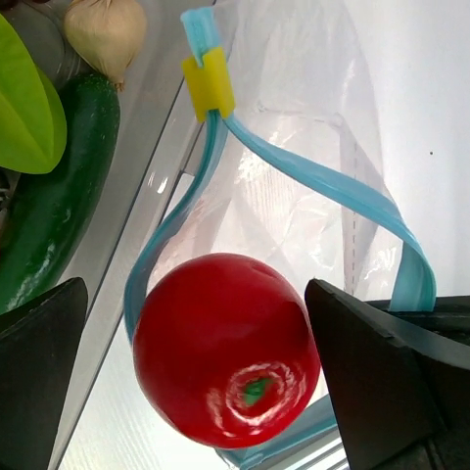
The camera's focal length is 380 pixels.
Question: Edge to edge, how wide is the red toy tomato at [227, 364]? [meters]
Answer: Best guess: 0.068 meters.

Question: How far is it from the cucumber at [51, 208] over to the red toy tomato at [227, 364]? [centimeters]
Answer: About 14.1 centimeters, straight-line.

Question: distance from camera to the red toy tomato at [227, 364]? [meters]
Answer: Looks like 0.122 meters.

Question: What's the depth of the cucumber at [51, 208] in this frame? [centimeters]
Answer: That's 21.1 centimeters.

